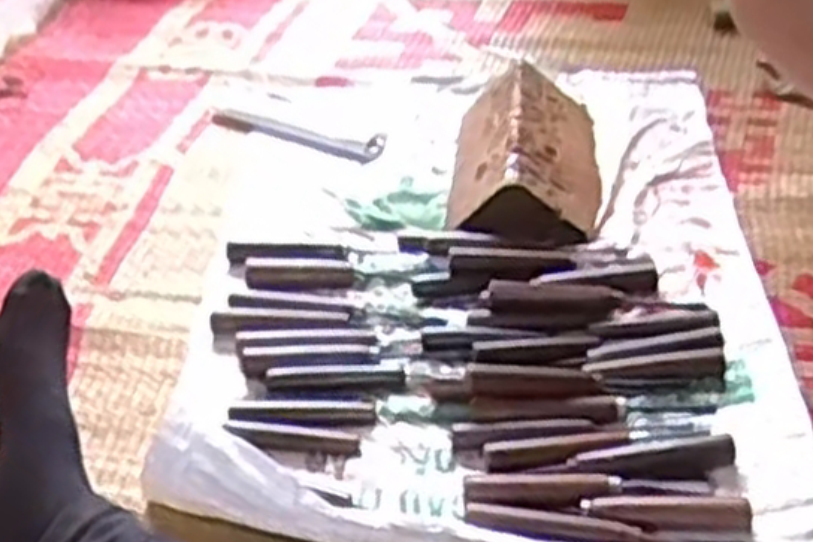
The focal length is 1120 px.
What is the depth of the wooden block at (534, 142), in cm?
105.4
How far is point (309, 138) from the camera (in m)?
1.141
